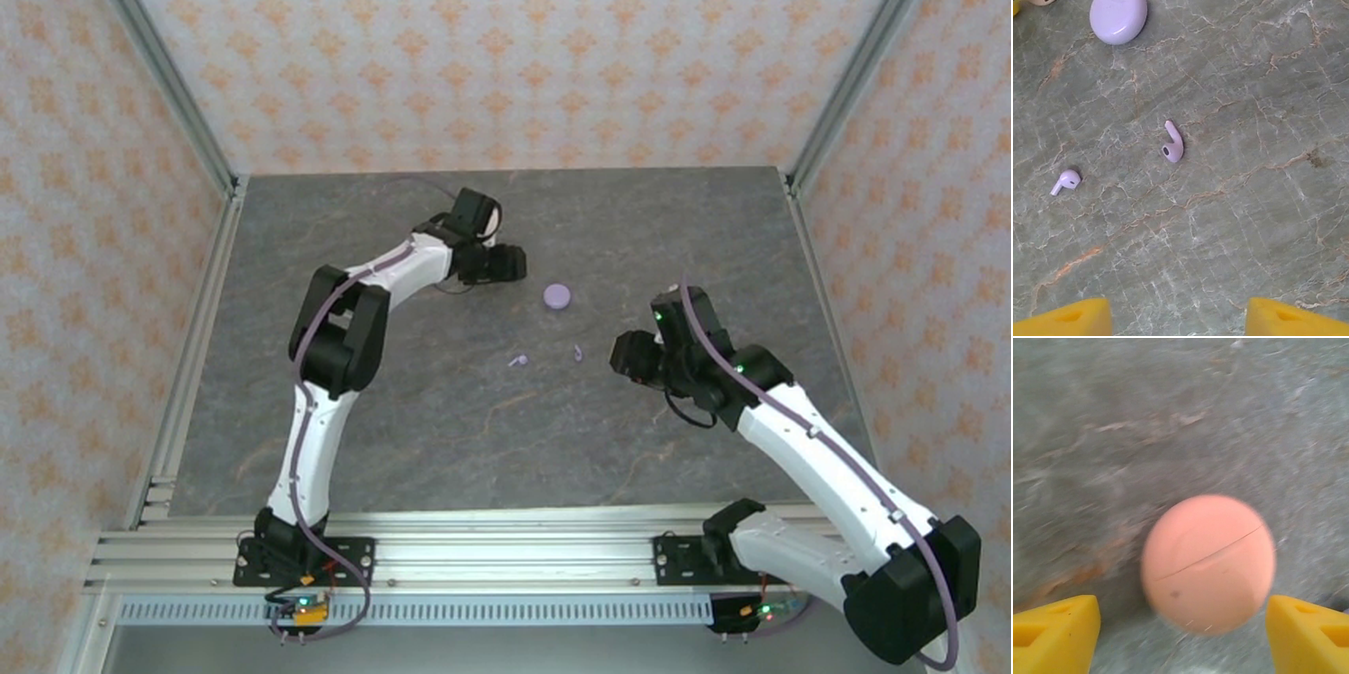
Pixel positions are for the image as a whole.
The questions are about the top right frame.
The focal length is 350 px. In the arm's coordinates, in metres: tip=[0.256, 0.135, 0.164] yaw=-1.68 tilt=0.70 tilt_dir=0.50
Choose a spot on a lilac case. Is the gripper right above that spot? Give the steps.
Lilac case: pixel (1118, 11)
Where the gripper would land: (1278, 256)
Offset right in the image ≈ -0.110 m
Offset up in the image ≈ 0.184 m
Image right, in the arm's axes = (cos(yaw), sin(yaw)) = (cos(-1.68), sin(-1.68)) = (-0.109, -0.994)
Image up, in the arm's axes = (-sin(yaw), cos(yaw)) = (0.994, -0.109)
Move = offset right · image right + offset up · image up = -0.110 · (-0.109, -0.994) + 0.184 · (0.994, -0.109) = (0.195, 0.089) m
Goal = tip + move = (0.256, 0.135) + (0.195, 0.089) = (0.451, 0.224) m
Length of the move = √(0.195² + 0.089²) = 0.214 m
Lined up (within 0.02 m)? 0.214 ≥ 0.02, so no
